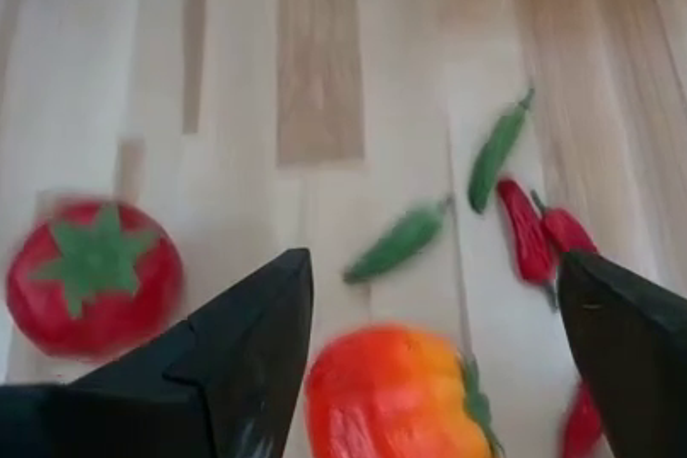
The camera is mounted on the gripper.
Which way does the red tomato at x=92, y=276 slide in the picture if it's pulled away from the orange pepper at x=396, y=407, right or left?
left
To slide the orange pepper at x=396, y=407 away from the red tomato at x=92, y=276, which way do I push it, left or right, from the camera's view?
right
